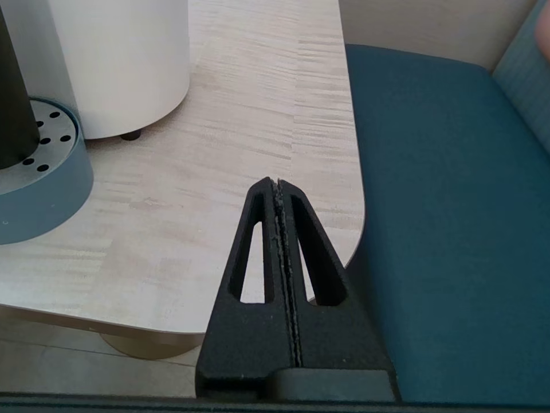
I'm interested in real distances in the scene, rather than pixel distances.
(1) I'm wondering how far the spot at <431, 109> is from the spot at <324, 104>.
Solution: roughly 67.3 cm
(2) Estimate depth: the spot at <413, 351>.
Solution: roughly 53.6 cm
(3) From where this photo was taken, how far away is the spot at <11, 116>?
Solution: roughly 22.5 cm
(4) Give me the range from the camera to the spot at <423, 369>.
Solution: roughly 52.1 cm
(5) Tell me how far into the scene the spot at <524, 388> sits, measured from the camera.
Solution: roughly 52.0 cm
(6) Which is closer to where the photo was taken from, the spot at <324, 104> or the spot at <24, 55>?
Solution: the spot at <24, 55>
